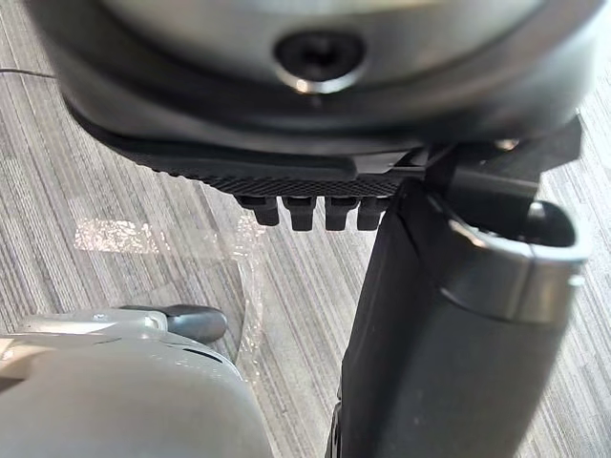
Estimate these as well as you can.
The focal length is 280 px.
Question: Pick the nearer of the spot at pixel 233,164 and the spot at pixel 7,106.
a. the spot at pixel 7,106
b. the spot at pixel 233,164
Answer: b.

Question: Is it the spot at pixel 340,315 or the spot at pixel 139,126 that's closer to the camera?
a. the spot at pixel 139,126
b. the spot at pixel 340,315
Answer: a.

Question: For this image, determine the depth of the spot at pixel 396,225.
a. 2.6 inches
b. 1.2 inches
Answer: a.

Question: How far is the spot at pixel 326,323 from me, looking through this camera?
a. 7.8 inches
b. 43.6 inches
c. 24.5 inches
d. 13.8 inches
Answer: c.

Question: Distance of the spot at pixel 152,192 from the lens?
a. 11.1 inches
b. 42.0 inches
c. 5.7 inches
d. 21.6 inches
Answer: d.

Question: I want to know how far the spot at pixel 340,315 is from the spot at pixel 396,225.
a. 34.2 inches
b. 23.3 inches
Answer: b.

